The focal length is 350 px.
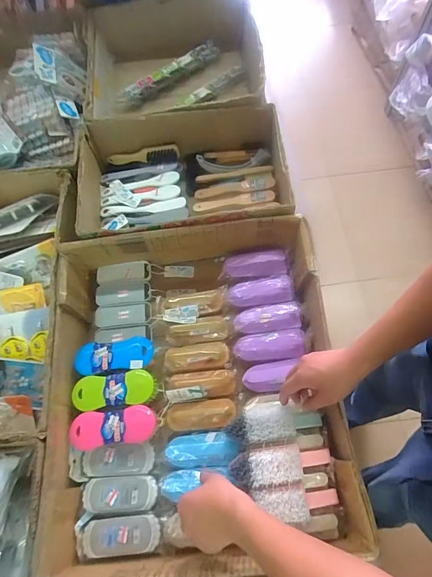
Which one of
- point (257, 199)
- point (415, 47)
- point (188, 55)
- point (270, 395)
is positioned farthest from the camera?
point (415, 47)

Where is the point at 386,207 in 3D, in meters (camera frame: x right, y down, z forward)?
(0.827, -0.385, 1.691)

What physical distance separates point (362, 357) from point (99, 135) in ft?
2.475

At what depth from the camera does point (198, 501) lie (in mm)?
490

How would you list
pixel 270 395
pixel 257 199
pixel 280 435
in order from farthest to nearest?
pixel 257 199, pixel 270 395, pixel 280 435

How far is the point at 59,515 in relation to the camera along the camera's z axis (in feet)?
1.832

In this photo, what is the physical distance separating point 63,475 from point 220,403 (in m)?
0.287

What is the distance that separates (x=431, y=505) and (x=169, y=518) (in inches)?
17.01

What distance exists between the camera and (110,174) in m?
0.895

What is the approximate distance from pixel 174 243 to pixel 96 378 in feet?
0.991

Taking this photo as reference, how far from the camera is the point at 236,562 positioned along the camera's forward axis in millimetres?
506

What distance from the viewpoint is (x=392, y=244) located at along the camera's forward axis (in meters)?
1.619

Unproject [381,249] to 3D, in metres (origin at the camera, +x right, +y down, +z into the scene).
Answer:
(0.772, -0.176, 1.622)

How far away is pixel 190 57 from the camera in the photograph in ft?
3.432

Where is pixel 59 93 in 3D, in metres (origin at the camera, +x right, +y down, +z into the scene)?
(-0.420, -0.522, 0.989)

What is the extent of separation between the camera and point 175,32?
1.029 metres

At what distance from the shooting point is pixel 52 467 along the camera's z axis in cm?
57.7

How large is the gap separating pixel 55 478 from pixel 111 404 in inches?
5.47

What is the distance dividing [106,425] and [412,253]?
149.9 cm

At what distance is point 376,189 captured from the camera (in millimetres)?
1727

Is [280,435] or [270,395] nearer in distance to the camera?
[280,435]

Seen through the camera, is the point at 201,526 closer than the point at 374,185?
Yes

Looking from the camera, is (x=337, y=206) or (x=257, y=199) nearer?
(x=257, y=199)
